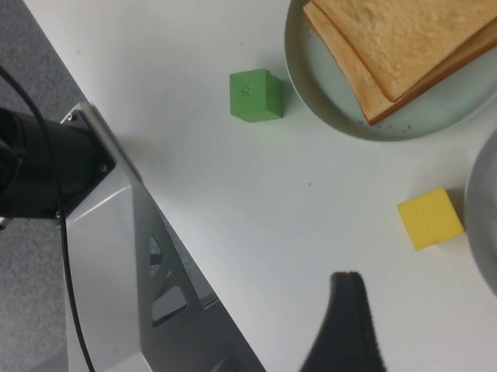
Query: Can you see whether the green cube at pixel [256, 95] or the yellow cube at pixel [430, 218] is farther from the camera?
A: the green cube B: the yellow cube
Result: A
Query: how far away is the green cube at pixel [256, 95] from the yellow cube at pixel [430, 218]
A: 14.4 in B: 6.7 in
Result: B
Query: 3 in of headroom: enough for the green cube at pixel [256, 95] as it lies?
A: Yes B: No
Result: A
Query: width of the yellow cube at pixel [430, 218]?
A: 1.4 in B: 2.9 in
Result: A
